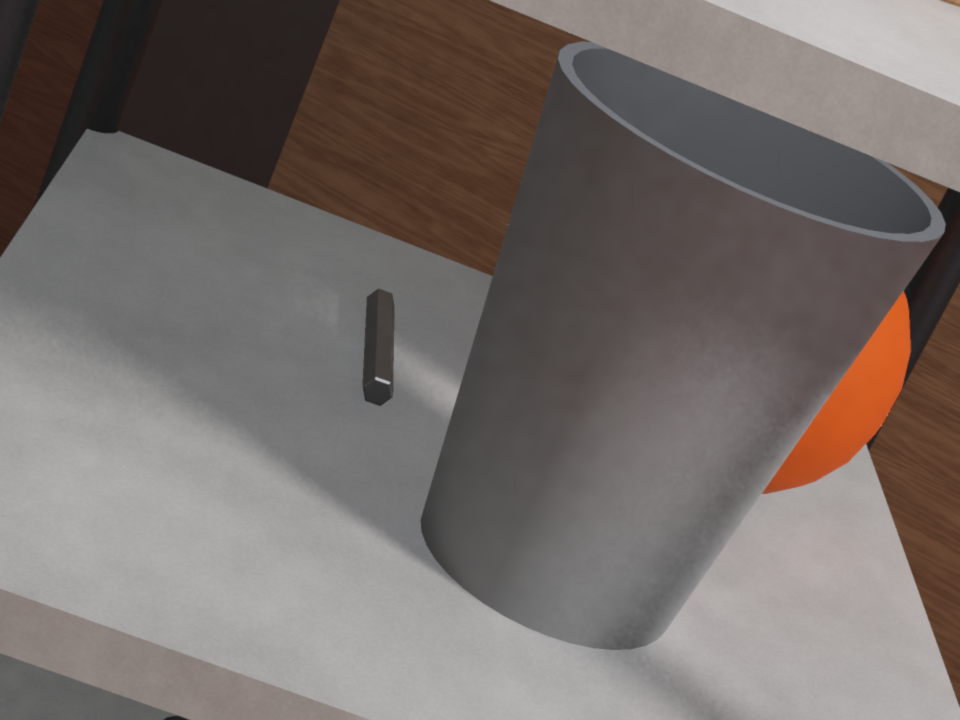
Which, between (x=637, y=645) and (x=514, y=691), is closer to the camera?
(x=514, y=691)

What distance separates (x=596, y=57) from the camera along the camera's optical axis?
419mm

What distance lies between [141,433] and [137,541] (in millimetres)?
43

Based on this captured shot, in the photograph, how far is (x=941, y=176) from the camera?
0.322m

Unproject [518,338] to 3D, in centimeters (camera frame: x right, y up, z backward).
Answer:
(0.7, 0.4, -39.9)

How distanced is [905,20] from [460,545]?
13.7 centimetres

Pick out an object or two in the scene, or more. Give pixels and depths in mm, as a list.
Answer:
- cup (655,343): 381 mm

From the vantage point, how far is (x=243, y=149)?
2691 mm

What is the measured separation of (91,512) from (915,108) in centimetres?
17.2

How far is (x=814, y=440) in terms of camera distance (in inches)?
18.88

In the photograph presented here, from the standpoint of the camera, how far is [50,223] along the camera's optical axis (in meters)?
0.498

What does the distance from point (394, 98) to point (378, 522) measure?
2727mm

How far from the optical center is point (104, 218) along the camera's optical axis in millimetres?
514

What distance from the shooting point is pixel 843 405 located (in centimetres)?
47.7

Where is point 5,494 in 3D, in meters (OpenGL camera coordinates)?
(-0.089, -0.025, -0.382)

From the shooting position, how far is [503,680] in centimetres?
39.3

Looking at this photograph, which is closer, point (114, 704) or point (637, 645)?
point (637, 645)

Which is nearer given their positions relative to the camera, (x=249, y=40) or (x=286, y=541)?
(x=286, y=541)
